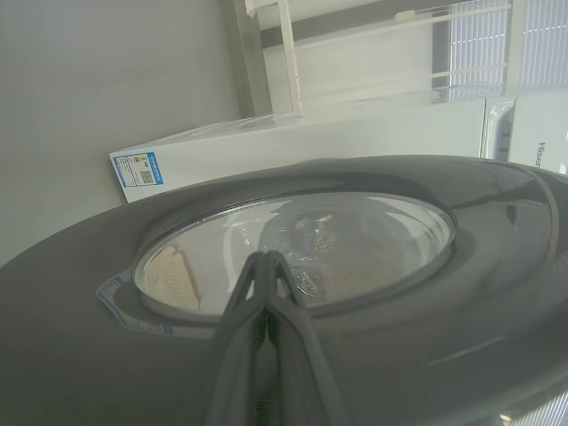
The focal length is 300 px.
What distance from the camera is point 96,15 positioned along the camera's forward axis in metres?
0.604

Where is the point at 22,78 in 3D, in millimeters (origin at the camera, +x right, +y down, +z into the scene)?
(-450, -231, 462)

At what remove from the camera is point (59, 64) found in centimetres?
52.6

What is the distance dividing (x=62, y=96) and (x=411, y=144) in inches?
25.32

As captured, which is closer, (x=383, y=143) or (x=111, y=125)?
(x=383, y=143)

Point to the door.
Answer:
(430, 333)

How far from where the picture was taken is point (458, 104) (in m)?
0.423

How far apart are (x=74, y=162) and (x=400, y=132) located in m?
0.609

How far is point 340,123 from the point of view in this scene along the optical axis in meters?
0.466

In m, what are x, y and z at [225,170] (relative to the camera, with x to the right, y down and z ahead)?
(-0.110, -0.079, 0.547)

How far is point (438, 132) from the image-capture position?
43.5 cm

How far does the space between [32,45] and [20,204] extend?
287mm

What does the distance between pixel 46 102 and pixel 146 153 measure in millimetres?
194

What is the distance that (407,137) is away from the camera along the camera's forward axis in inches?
17.54

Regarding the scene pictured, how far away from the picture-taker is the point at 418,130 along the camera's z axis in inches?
17.29

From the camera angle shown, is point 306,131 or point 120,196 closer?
point 306,131

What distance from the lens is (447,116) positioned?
0.429 metres
